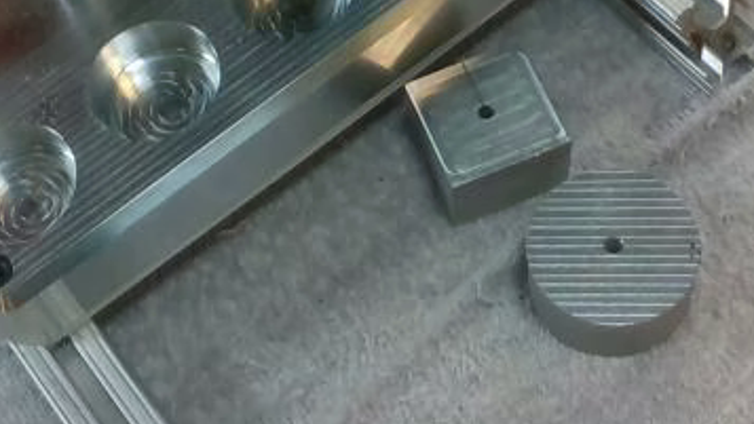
After img = np.flipud(img), which side of the ribbed metal disc at (615, 241) is the square metal block at (497, 144) on, right or left?
[A] right
[B] left
Answer: [B]
If this photo is mirrored horizontally, which side of the square metal block at (497, 144) will the ribbed metal disc at (615, 241) be on, right or left?
[A] right
[B] left
Answer: [B]
If paint floods the photo upward from the bottom, does the ribbed metal disc at (615, 241) stay clear of it longer than the square metal block at (497, 144)?
[A] no
[B] yes
Answer: [A]
Rotating the picture 90 degrees counterclockwise, which would sit farther left, the ribbed metal disc at (615, 241) or the square metal block at (497, 144)?
[A] the ribbed metal disc
[B] the square metal block
Answer: [B]
